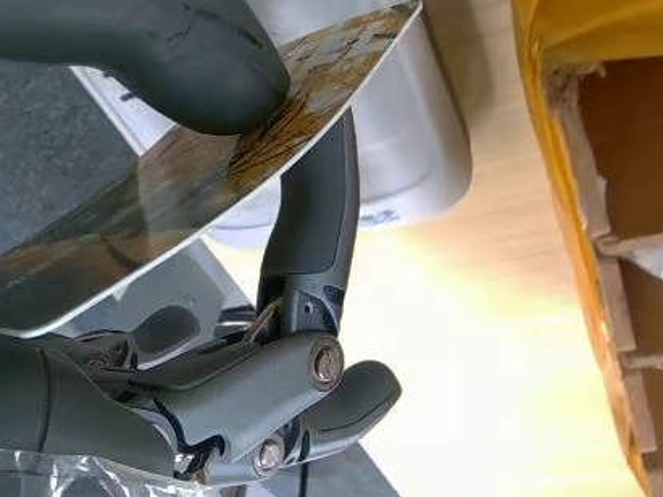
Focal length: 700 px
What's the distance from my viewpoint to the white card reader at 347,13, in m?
roughly 0.157 m
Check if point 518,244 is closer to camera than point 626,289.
nope
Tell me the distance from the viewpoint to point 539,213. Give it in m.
roughly 0.248 m
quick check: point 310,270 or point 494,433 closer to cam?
point 310,270
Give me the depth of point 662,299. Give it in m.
roughly 0.149 m
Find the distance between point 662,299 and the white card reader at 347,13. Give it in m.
roughly 0.090 m
